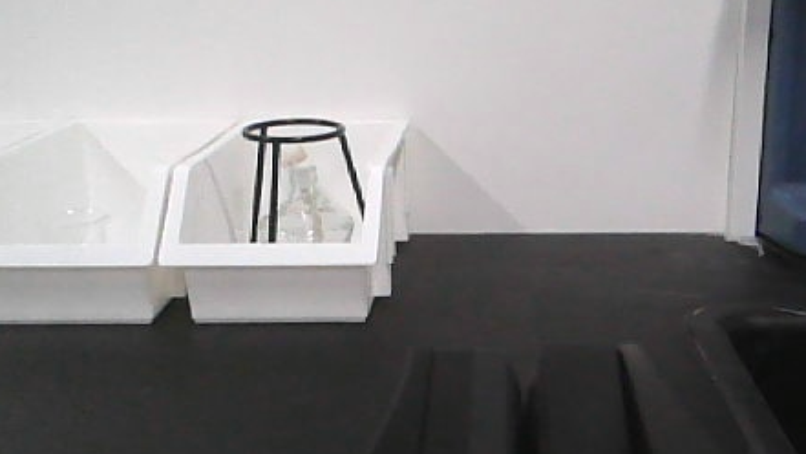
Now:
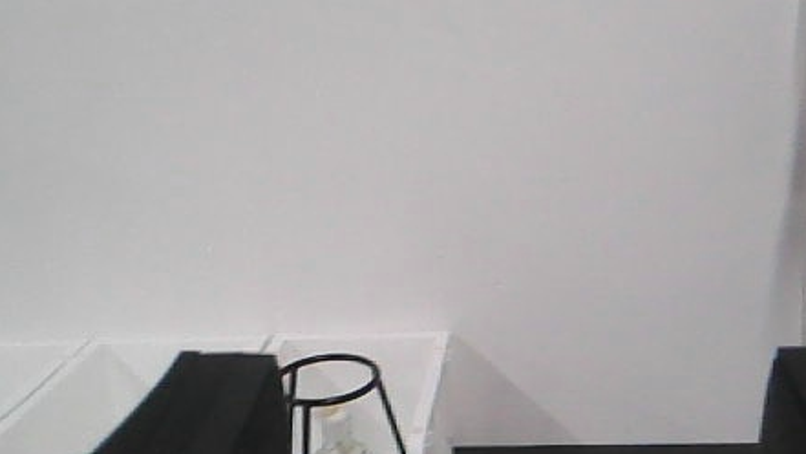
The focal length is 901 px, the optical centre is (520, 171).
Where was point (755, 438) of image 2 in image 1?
[687, 228]
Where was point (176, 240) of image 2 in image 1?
[149, 21]
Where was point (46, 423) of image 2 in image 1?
[25, 169]
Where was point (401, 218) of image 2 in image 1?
[364, 7]
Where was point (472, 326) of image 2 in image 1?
[429, 115]
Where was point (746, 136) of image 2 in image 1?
out of view
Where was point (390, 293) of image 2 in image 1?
[353, 81]
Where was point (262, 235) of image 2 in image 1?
[232, 18]
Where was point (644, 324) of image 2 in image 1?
[589, 117]
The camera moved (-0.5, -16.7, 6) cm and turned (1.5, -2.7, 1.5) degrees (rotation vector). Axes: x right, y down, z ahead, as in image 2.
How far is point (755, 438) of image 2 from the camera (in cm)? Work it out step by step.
Match in image 1: (687, 228)
Lens distortion: small
With the camera's turn undone = (687, 228) rotated by (-1.5, 2.7, -1.5) degrees = (733, 247)
Disparity in y = 247 - 438 = -191 px
Pixels from centre = 247 - 171 = 76 px
Depth = (focal length * move down - pixels from centre * move ahead) / disparity = (901 * (-16.7) - 76 * 6) / (-191) = (-15046.7 - 456) / (-191) = -15502.7 / (-191) = 81.2 cm
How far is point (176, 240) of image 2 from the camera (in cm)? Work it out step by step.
Match in image 1: (149, 21)
Lens distortion: small
With the camera's turn undone = (149, 21) rotated by (-1.5, 2.7, -1.5) degrees = (196, 57)
Disparity in y = 57 - 240 = -183 px
Pixels from centre = 57 - 171 = -114 px
Depth = (focal length * move down - pixels from centre * move ahead) / disparity = (901 * (-16.7) - (-114) * 6) / (-183) = (-15046.7 - (-684)) / (-183) = -14362.7 / (-183) = 78.5 cm
